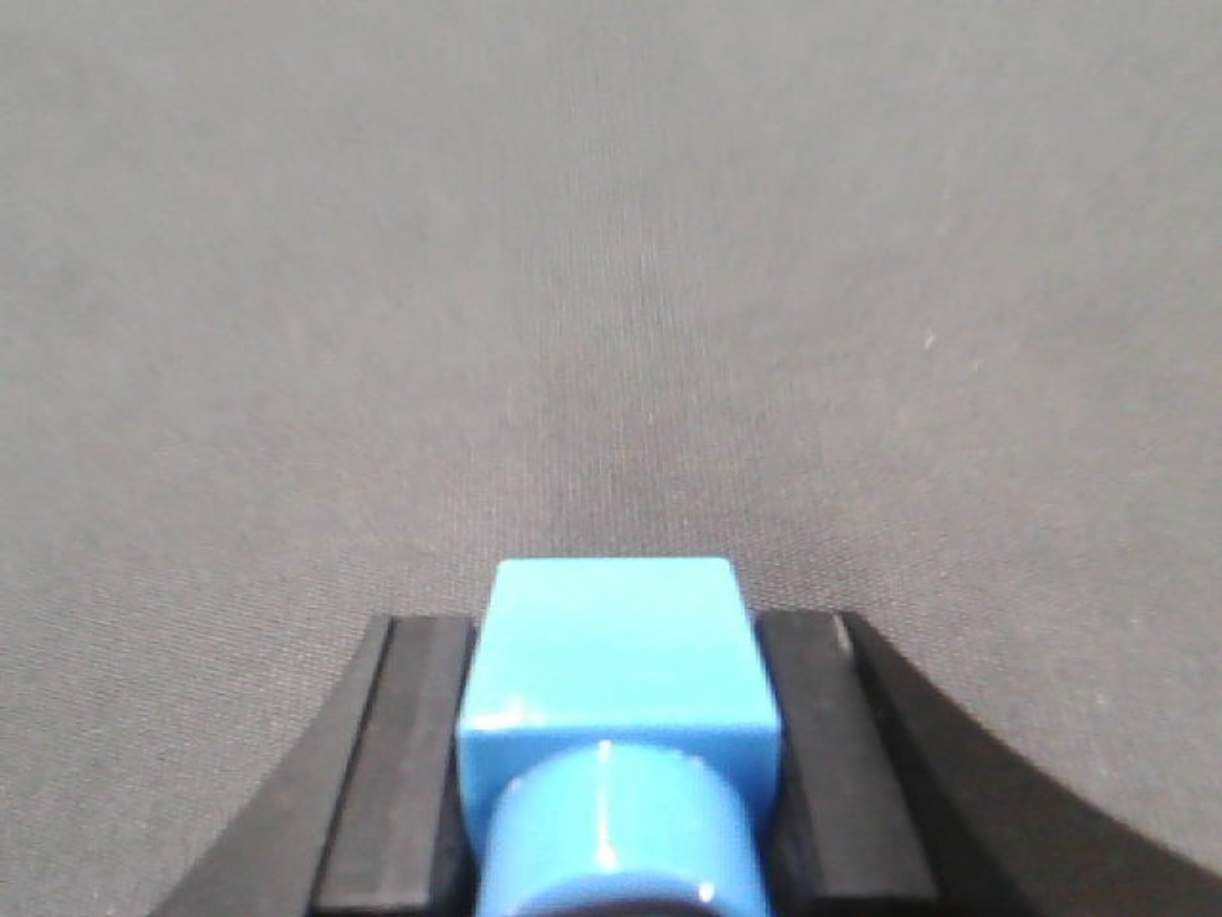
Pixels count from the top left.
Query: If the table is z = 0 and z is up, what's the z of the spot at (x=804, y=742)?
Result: about 159 millimetres
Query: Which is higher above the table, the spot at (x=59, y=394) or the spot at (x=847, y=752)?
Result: the spot at (x=847, y=752)
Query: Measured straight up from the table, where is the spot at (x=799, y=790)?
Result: about 161 millimetres
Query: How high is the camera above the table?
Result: about 247 millimetres
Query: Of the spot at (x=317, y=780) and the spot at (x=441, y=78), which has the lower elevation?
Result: the spot at (x=441, y=78)
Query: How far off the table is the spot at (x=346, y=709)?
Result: about 159 millimetres
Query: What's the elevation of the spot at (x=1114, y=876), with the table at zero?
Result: about 173 millimetres
